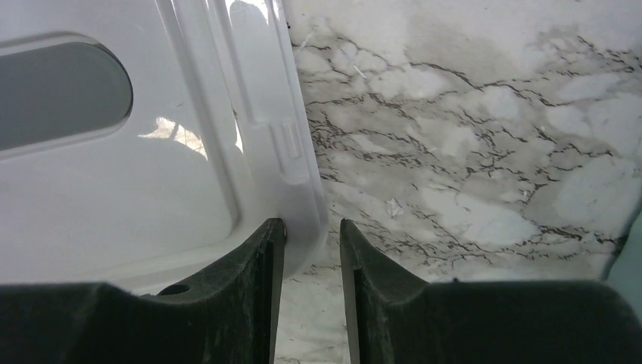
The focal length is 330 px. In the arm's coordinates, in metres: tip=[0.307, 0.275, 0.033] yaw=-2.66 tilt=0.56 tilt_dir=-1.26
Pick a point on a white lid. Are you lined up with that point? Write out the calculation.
White lid: pixel (135, 197)
Where the gripper would land: (309, 216)
Offset right in the image ≈ -0.081 m
Offset up in the image ≈ 0.012 m
Image right, in the arm's axes = (cos(yaw), sin(yaw)) = (cos(-2.66), sin(-2.66)) = (-0.886, -0.463)
Image up, in the arm's axes = (-sin(yaw), cos(yaw)) = (0.463, -0.886)
Move = offset right × image right + offset up × image up = -0.081 × (-0.886, -0.463) + 0.012 × (0.463, -0.886) = (0.077, 0.027) m
Target = tip + move = (0.307, 0.275) + (0.077, 0.027) = (0.384, 0.302) m
Distance to move = √(0.077² + 0.027²) = 0.082 m
Lined up (within 0.02 m)? 0.082 ≥ 0.02, so no
